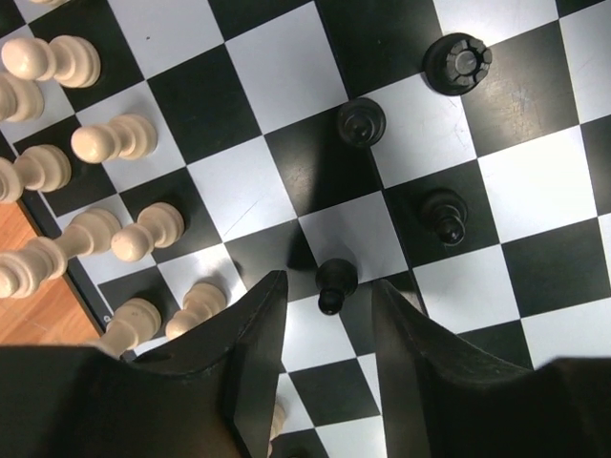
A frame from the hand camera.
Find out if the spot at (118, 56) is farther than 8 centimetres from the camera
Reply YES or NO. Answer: YES
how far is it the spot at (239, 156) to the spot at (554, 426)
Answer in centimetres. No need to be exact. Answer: 13 centimetres
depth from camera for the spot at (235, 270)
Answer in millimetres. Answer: 164 millimetres
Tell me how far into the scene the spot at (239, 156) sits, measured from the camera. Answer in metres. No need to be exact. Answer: 0.15 metres
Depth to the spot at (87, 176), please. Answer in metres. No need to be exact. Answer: 0.16 metres
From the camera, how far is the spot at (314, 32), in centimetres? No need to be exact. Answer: 13 centimetres
